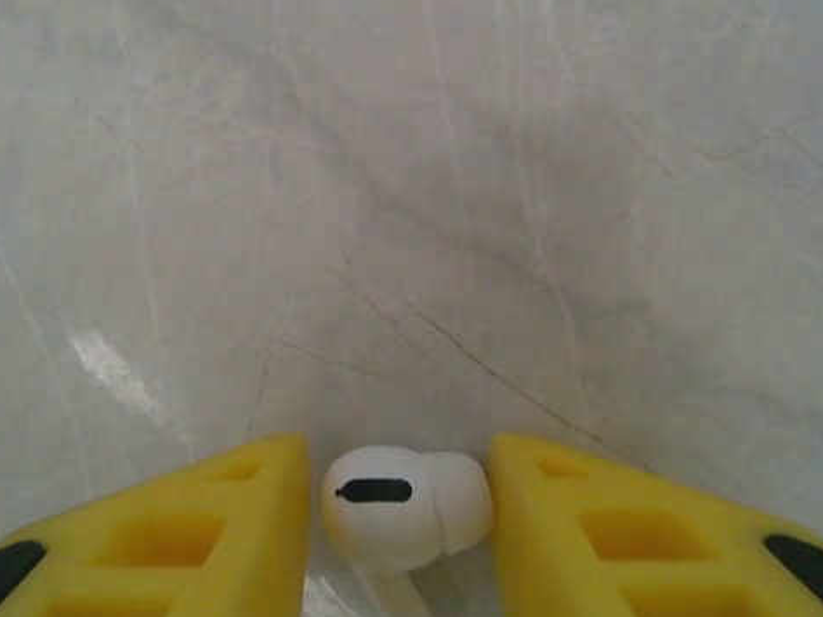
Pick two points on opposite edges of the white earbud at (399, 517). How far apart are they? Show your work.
Physical size ≈ 2.0 cm
Edge pixels: (325, 472), (457, 553)
Size in the image = sqrt((457 - 325)^2 + (553 - 472)^2) = 155 px
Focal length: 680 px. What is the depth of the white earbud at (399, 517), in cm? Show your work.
Distance = focal length * physical size / size in the image = 680 * 2.0 / 155 = 8.8 cm
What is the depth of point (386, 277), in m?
0.10
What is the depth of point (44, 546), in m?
0.06
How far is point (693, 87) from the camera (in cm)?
8.7
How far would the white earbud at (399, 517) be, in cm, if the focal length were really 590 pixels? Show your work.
Distance = focal length * physical size / size in the image = 590 * 2.0 / 155 = 7.6 cm
